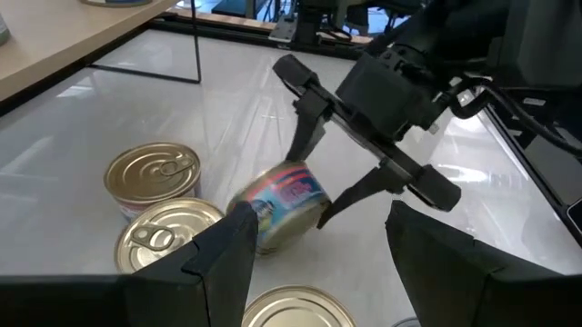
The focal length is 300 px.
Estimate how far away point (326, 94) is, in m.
0.241
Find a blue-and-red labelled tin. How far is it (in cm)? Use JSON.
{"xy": [285, 195], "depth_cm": 23.1}
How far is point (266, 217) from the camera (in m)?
0.227
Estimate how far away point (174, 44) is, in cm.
62.2
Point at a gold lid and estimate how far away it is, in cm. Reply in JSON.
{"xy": [152, 173], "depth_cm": 28.2}
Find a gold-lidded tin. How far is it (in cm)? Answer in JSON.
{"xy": [166, 226], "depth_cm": 23.7}
